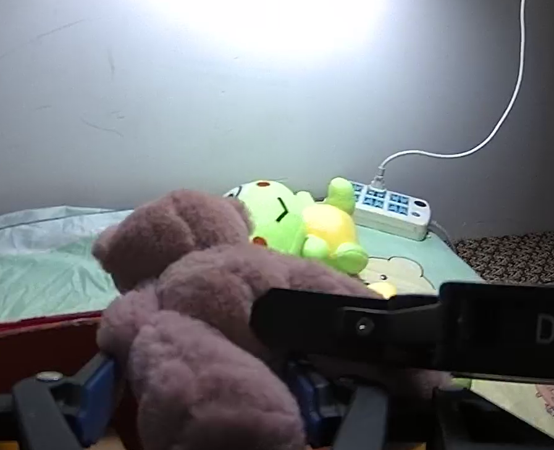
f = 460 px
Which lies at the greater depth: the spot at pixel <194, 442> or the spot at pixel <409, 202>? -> spot at pixel <409, 202>
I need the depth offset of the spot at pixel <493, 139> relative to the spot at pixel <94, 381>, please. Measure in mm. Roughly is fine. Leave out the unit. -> 805
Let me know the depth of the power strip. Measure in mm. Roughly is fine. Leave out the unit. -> 715
